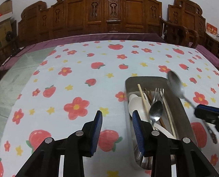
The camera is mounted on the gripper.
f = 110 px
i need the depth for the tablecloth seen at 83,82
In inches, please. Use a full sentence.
From where the picture was taken, the tablecloth seen at 83,82 is about 13.0 inches away.
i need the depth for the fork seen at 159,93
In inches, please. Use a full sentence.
From where the picture was taken, the fork seen at 159,93 is about 10.9 inches away.
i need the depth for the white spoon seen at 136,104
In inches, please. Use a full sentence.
From where the picture was taken, the white spoon seen at 136,104 is about 8.7 inches away.
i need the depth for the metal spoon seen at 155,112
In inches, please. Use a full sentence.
From where the picture was taken, the metal spoon seen at 155,112 is about 7.9 inches away.
